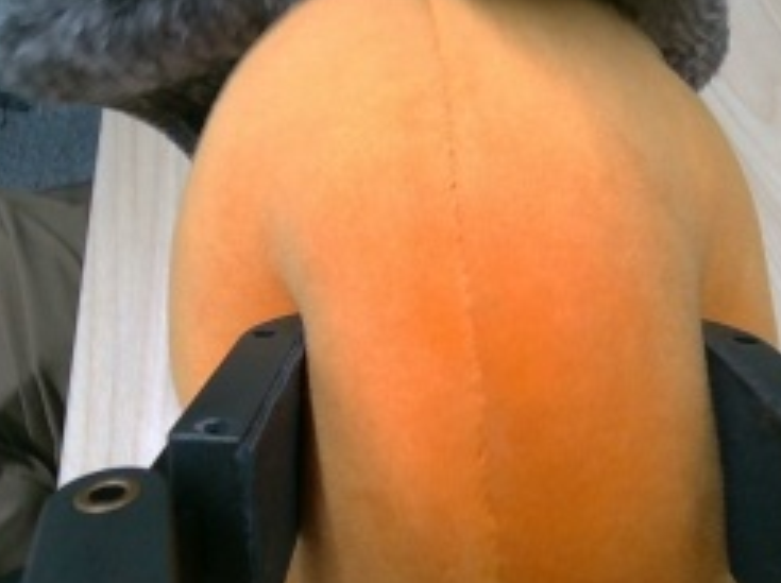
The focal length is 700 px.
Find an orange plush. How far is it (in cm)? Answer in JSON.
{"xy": [467, 189], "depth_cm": 8.0}
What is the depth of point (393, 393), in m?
0.08
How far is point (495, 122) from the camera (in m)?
0.08
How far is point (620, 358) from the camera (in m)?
0.08
